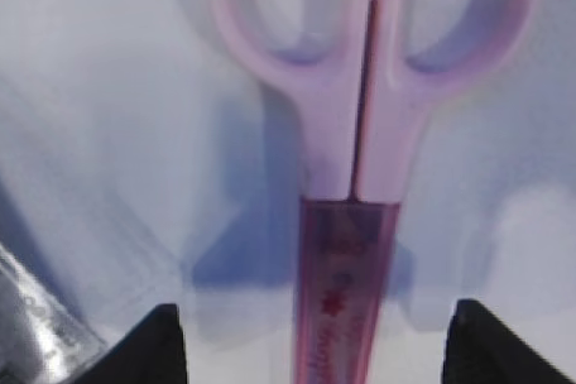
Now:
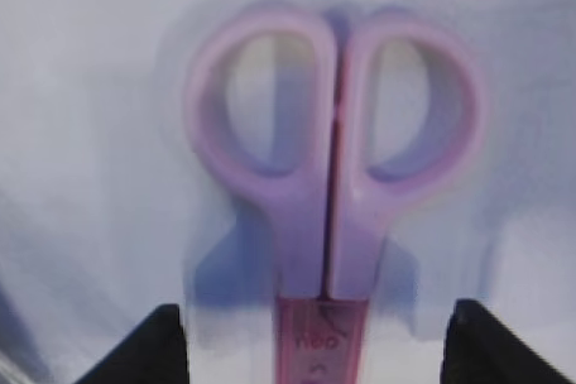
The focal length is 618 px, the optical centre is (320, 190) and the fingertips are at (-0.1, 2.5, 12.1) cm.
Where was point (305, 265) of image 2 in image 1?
[334, 162]
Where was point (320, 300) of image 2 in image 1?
[349, 203]
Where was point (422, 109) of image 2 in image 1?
out of view
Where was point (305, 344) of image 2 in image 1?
[330, 250]
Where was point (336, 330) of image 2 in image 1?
[364, 235]
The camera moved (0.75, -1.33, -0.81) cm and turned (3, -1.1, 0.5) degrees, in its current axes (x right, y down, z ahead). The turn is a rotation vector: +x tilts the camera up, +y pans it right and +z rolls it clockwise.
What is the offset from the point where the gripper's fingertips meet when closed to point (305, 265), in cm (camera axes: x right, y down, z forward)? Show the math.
In image 1: (334, 162)
Lens distortion: small
Without the rotation = (334, 162) rotated by (-3, 1.1, -0.5) degrees = (346, 194)
Disparity in y = 194 − 265 = -71 px
Pixels from centre = 194 − 190 = 4 px
Depth = (focal length × move down − pixels from centre × move ahead) ÷ disparity = (618 × (-1.33) − 4 × (-0.81)) ÷ (-71) = (-821.94 − (-3.24)) ÷ (-71) = -818.7 ÷ (-71) = 11.5 cm
Right of the camera = (x − centre x) × depth ÷ focal length = (305 − 320) × 11.5 ÷ 618 = -0.3 cm
Down from the camera = (y − centre y) × depth ÷ focal length = (265 − 190) × 11.5 ÷ 618 = 1.4 cm
From the fingertips = (right, down, depth) − fingertips = (-0.3, 1.4, 11.5) − (-0.1, 2.5, 12.1) = (-0.2, -1.1, -0.6) cm
Between the fingers? maybe
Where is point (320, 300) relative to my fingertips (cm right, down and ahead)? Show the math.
In image 1: (349, 203)
Lens distortion: small
Without the rotation = (349, 203) rotated by (-3, 1.1, -0.5) degrees = (361, 235)
Disparity in y = 235 − 300 = -65 px
Pixels from centre = 235 − 190 = 45 px
Depth = (focal length × move down − pixels from centre × move ahead) ÷ disparity = (618 × (-1.33) − 45 × (-0.81)) ÷ (-65) = (-821.94 − (-36.45)) ÷ (-65) = -785.49 ÷ (-65) = 12.1 cm
Right of the camera = (x − centre x) × depth ÷ focal length = (320 − 320) × 12.1 ÷ 618 = 0.0 cm
Down from the camera = (y − centre y) × depth ÷ focal length = (300 − 190) × 12.1 ÷ 618 = 2.2 cm
From the fingertips = (right, down, depth) − fingertips = (0.0, 2.2, 12.1) − (-0.1, 2.5, 12.1) = (0.1, -0.3, 0.0) cm
Between the fingers? yes
